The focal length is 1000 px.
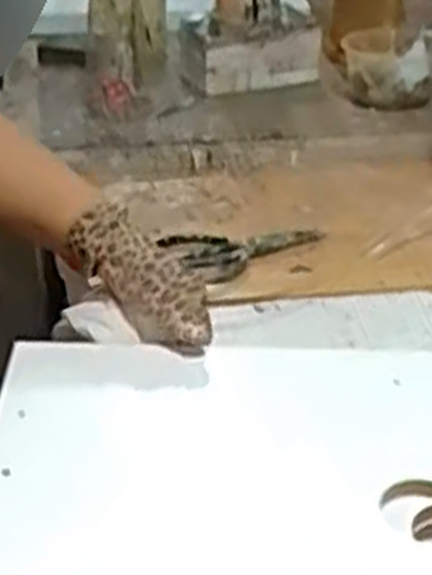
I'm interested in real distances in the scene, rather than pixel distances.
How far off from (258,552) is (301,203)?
0.592m

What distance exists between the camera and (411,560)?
2.127 ft

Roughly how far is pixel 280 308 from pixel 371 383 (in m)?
0.204

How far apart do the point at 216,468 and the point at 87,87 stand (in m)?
0.495

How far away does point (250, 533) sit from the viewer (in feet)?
2.161

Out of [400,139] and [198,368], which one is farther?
[400,139]

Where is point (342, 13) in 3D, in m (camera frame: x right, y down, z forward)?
(0.186, -0.405, 1.553)

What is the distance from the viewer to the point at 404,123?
4.343 feet

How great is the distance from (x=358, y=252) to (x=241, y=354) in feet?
0.880

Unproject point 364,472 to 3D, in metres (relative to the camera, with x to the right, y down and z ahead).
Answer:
(0.103, 0.129, 0.692)

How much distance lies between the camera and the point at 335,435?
28.53 inches

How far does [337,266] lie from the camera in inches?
40.01

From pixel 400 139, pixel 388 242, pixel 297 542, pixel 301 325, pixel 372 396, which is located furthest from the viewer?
pixel 400 139

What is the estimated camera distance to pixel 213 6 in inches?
48.20

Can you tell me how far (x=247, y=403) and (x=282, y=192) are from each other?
463mm

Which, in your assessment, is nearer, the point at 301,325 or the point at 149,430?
the point at 149,430

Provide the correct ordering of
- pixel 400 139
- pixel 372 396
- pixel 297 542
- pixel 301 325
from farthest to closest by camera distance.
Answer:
pixel 400 139, pixel 301 325, pixel 372 396, pixel 297 542

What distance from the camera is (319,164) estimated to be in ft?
4.024

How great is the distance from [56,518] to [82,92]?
0.528 meters

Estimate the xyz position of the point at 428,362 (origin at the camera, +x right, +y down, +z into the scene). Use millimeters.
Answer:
(164, 59, 785)

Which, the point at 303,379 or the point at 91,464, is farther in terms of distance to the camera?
the point at 303,379

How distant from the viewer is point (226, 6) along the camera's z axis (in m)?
1.245

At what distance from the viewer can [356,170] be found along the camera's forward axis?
4.055 ft
